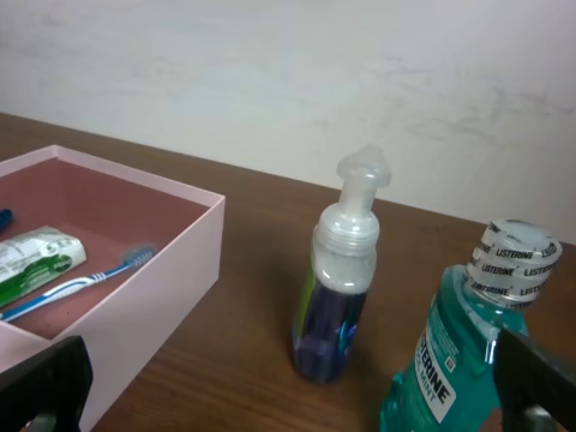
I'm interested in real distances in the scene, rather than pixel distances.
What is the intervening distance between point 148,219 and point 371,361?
0.242 metres

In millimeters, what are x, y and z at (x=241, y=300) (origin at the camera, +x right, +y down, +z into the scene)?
(-44, 80, 368)

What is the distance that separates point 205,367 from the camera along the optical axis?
295 millimetres

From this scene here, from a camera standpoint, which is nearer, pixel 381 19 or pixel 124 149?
pixel 381 19

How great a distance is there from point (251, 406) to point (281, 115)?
0.434 meters

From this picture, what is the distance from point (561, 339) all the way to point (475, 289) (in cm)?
29.1

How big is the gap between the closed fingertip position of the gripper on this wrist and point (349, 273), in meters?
0.164

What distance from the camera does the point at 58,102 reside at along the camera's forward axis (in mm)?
670

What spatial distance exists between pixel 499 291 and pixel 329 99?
17.34 inches

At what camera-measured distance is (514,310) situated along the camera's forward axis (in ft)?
0.605

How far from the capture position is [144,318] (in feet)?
0.845

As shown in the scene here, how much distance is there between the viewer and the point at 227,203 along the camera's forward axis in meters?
0.531

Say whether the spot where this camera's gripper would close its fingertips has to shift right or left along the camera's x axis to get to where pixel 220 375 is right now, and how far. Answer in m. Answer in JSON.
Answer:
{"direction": "left", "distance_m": 0.048}

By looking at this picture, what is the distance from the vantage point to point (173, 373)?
286 millimetres

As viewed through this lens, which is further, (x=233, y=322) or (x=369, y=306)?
(x=369, y=306)

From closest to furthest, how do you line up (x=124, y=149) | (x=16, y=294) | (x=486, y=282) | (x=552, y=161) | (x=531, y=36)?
(x=486, y=282)
(x=16, y=294)
(x=531, y=36)
(x=552, y=161)
(x=124, y=149)

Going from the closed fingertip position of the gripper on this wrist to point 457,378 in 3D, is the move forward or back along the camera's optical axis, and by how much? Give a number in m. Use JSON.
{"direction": "forward", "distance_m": 0.094}

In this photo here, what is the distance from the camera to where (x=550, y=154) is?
0.544m

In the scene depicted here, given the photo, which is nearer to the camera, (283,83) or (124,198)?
(124,198)

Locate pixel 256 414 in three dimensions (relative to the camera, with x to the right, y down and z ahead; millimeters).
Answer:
(-22, 137, 268)

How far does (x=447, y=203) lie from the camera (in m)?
0.608

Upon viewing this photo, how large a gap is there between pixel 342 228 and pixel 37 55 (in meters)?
0.658

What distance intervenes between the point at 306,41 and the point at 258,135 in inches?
6.16

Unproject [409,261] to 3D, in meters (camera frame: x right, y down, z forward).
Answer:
(0.148, 0.055, 0.479)

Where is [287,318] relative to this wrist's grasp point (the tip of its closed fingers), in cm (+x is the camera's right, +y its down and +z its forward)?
(0.2, 5.9, 26.2)

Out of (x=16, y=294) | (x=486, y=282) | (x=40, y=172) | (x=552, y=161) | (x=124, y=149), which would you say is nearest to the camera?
(x=486, y=282)

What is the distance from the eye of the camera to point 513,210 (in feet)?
1.945
